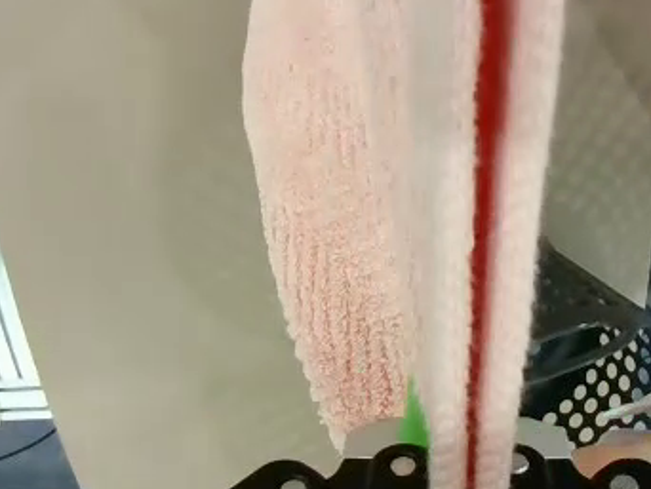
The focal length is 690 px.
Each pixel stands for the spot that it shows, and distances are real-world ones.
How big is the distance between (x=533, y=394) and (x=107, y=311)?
41.0cm

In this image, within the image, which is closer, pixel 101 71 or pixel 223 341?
pixel 101 71

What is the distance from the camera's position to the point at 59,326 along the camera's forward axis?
591 millimetres

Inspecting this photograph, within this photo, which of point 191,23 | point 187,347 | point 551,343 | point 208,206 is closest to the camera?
point 551,343

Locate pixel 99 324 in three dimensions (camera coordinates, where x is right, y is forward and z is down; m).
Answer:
(-0.203, 0.593, 0.072)

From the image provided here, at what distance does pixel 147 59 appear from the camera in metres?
0.509

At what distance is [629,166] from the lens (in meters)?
0.576

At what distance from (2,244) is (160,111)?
18.6cm

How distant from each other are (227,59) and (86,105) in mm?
119

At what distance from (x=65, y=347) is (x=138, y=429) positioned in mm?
108

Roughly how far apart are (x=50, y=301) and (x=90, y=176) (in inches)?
4.90

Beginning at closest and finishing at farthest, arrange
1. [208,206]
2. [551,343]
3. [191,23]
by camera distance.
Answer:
[551,343] → [191,23] → [208,206]

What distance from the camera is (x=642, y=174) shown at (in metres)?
0.580

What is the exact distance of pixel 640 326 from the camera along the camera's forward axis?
40.0 cm

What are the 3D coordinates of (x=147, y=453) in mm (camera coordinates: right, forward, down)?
(-181, 654, 208)

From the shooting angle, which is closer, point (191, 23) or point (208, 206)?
point (191, 23)

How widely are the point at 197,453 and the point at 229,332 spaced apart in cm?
14.6

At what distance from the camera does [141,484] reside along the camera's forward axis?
26.37 inches

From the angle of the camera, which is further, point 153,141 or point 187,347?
point 187,347

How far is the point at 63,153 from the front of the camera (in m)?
0.531

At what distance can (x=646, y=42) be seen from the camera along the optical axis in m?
0.531

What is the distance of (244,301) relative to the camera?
1.956ft

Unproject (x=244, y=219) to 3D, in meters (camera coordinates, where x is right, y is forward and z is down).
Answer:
(-0.067, 0.566, -0.020)
